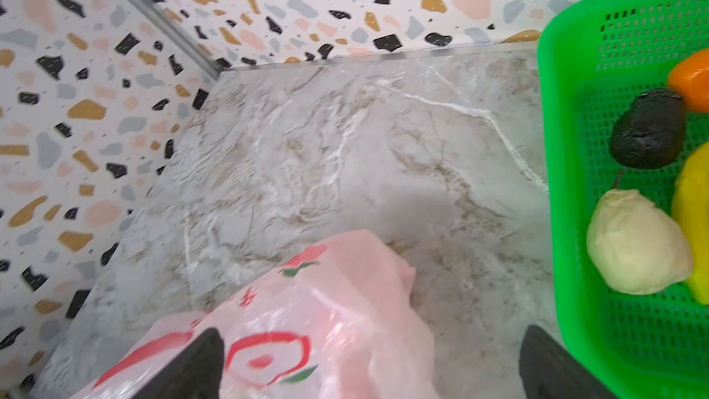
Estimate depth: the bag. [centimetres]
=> 22.4
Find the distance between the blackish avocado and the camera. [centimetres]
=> 29.9
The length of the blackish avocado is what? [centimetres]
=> 7.6
